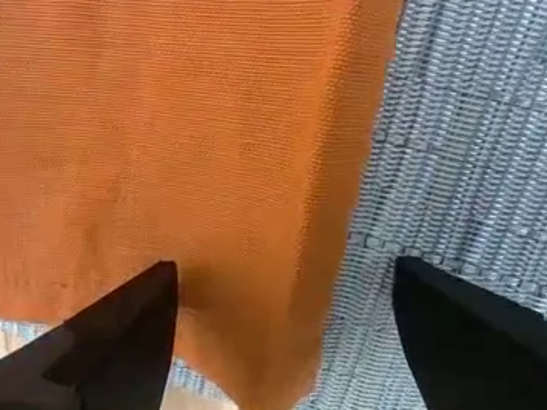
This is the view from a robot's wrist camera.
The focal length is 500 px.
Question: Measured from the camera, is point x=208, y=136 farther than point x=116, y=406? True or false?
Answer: true

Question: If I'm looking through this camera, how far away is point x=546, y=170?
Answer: 0.101 m

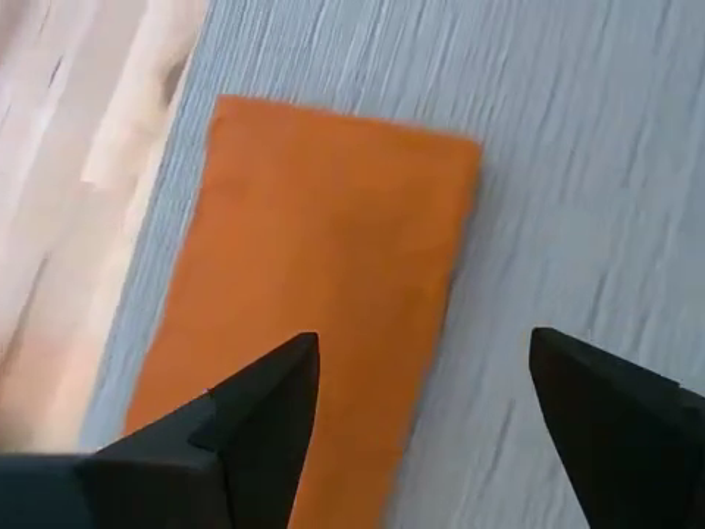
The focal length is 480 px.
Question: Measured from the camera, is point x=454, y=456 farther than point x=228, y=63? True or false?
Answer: false

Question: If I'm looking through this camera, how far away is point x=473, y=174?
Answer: 0.180 m

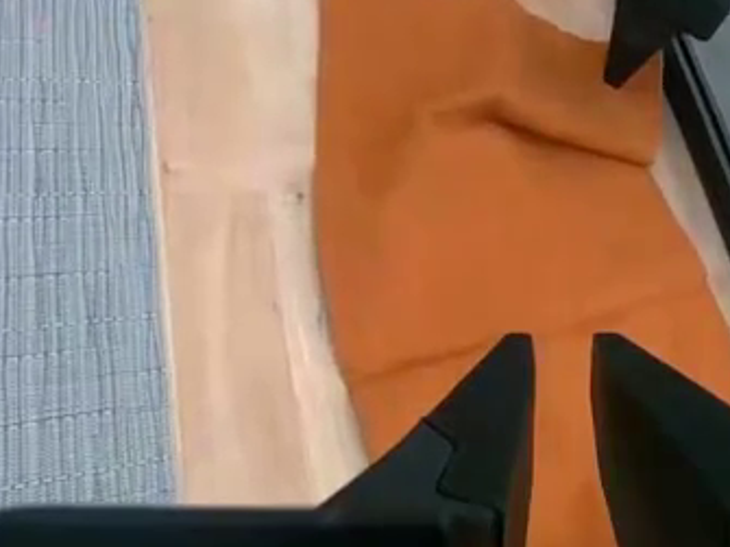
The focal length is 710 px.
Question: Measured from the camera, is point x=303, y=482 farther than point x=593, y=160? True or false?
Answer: false

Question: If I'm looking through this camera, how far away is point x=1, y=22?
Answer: 0.328 m

